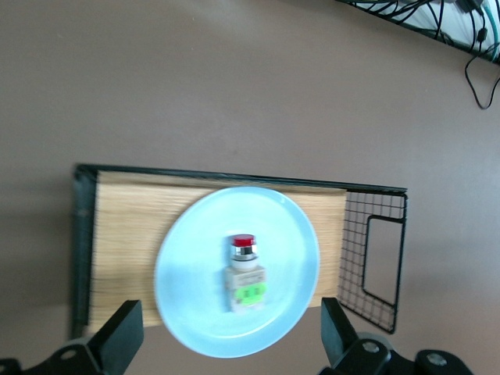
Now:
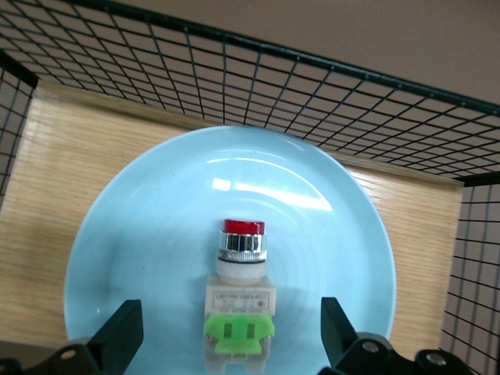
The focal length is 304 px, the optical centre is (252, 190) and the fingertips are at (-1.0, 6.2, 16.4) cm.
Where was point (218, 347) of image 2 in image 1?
[242, 302]
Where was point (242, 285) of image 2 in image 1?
[249, 271]
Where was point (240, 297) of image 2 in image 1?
[250, 277]
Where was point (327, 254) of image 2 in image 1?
[284, 243]
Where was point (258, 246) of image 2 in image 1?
[254, 250]
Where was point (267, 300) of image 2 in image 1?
[263, 275]
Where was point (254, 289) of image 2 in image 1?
[255, 271]
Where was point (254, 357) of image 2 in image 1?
[259, 302]
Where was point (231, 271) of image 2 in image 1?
[242, 265]
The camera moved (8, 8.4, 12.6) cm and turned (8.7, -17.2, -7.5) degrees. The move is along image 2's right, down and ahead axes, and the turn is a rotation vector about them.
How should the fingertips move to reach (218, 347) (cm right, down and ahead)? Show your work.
Same point in image 1: (242, 302)
Lens distortion: small
With the camera's turn undone = (242, 302) rotated by (-8.7, 17.2, 7.5) degrees = (318, 366)
Parallax in x = 318 - 218 = 100 px
Pixels from centre = 318 - 252 = 66 px
Depth = (focal length * move right - pixels from centre * move ahead) / parallax = (304 * 8 - 66 * 12.6) / 100 = (2432 - 831.6) / 100 = 1600.4 / 100 = 16.0 cm
Right of the camera = (x - centre x) * depth / focal length = (218 - 252) * 16.0 / 304 = -1.8 cm
Down from the camera = (y - centre y) * depth / focal length = (347 - 190) * 16.0 / 304 = 8.3 cm
From the fingertips = (right, down, depth) - fingertips = (-1.8, 8.3, 16.0) - (-1.0, 6.2, 16.4) = (-0.8, 2.1, -0.4) cm
Is that point where the fingertips would close? no
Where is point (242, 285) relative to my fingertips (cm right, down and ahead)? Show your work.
Same point in image 1: (249, 271)
Lens distortion: small
With the camera's turn undone = (249, 271) rotated by (-8.7, 17.2, 7.5) degrees = (330, 333)
Parallax in x = 330 - 242 = 88 px
Pixels from centre = 330 - 252 = 78 px
Depth = (focal length * move right - pixels from centre * move ahead) / parallax = (304 * 8 - 78 * 12.6) / 88 = (2432 - 982.8) / 88 = 1449.2 / 88 = 16.5 cm
Right of the camera = (x - centre x) * depth / focal length = (242 - 252) * 16.5 / 304 = -0.5 cm
Down from the camera = (y - centre y) * depth / focal length = (285 - 190) * 16.5 / 304 = 5.2 cm
From the fingertips = (right, down, depth) - fingertips = (-0.5, 5.2, 16.5) - (-1.0, 6.2, 16.4) = (0.5, -1.0, 0.1) cm
Is that point where the fingertips would close? maybe
